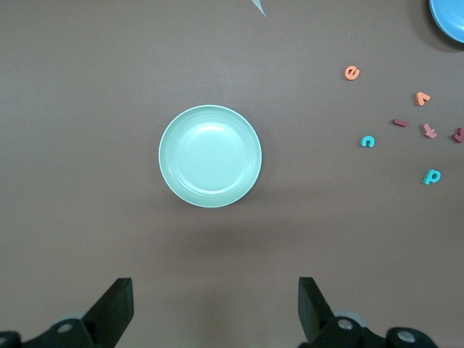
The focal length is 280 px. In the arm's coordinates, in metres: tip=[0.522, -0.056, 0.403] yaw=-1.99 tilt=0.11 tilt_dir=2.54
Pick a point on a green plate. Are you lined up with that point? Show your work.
Green plate: at (210, 148)
Spot straight below the gripper: (233, 168)
Gap right in the picture ≈ -0.043 m
Gap up in the picture ≈ 0.041 m
Picture right, in the arm's axes = (cos(yaw), sin(yaw)) = (cos(-1.99), sin(-1.99)) = (-0.407, -0.913)
Picture up, in the arm's axes = (-sin(yaw), cos(yaw)) = (0.913, -0.407)
Move = gap right * picture right + gap up * picture up = -0.043 * (-0.407, -0.913) + 0.041 * (0.913, -0.407) = (0.055, 0.023) m
Goal = tip + move = (0.522, -0.056) + (0.055, 0.023) = (0.577, -0.033) m
Length of the move = sqrt(0.055^2 + 0.023^2) = 0.060 m
Lined up (within 0.02 m)? 0.060 >= 0.02, so no
